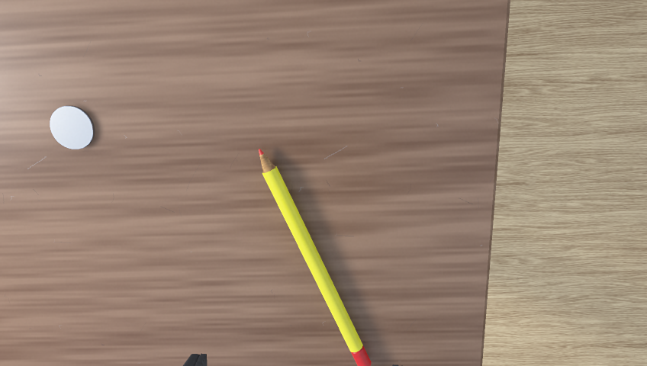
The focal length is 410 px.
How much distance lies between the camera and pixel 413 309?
0.789 feet

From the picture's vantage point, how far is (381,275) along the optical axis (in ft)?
0.77

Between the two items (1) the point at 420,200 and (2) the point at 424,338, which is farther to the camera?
(2) the point at 424,338

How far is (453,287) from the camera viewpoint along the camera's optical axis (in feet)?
0.77

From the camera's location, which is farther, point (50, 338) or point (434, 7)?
point (50, 338)

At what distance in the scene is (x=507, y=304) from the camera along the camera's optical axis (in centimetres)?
108.0

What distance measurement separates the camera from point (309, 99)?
209 mm

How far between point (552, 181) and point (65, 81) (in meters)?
1.03

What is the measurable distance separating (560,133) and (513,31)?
257 mm

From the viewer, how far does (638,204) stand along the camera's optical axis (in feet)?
3.24

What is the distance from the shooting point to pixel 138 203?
0.751 feet

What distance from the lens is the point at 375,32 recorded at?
0.650ft

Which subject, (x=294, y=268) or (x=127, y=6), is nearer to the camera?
(x=127, y=6)

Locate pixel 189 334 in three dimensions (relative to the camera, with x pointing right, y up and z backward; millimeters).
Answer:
(-82, -92, -252)

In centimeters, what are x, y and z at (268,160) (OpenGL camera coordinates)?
(-2.8, 1.2, -21.3)

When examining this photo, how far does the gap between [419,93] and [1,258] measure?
0.839ft

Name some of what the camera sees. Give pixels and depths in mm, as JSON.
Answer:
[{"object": "coin", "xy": [72, 127], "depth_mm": 216}, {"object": "pen", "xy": [313, 260], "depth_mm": 225}]

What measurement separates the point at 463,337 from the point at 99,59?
0.25 m
